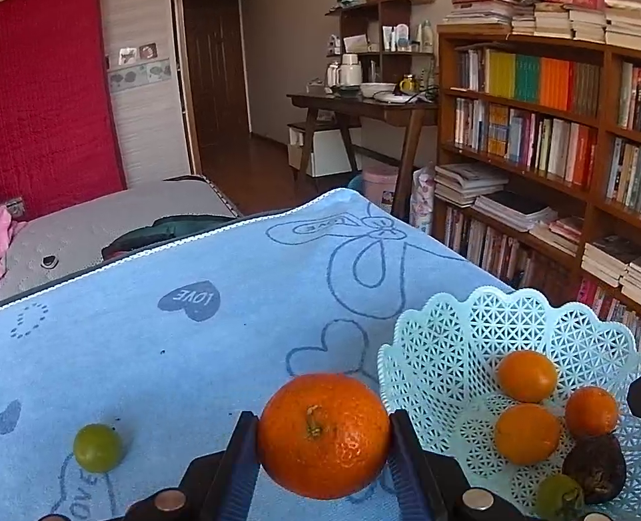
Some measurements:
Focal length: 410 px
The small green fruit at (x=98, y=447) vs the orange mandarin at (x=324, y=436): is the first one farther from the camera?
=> Yep
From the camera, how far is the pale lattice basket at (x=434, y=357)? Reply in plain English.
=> Looks like 0.270m.
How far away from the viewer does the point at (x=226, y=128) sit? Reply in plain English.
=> The point at (x=226, y=128) sits about 5.325m away.
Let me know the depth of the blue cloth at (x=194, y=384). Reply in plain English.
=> 0.299m.
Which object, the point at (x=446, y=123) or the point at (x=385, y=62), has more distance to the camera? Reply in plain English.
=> It would be the point at (x=385, y=62).
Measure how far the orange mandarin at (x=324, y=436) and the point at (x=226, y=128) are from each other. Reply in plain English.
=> Approximately 5.694m.
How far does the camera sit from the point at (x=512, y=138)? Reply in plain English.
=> Depth: 1.488m.
